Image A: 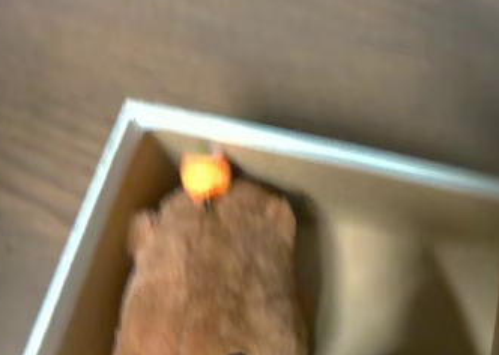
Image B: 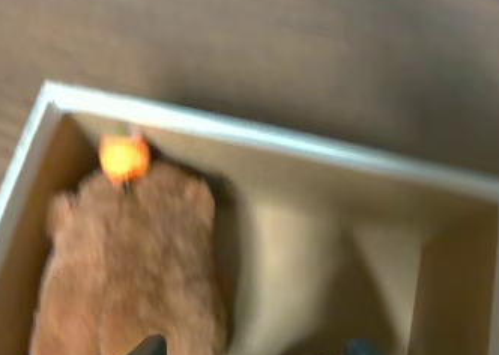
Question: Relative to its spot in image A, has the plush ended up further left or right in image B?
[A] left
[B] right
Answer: [A] left

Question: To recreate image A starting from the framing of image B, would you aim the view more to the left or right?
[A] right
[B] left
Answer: [B] left

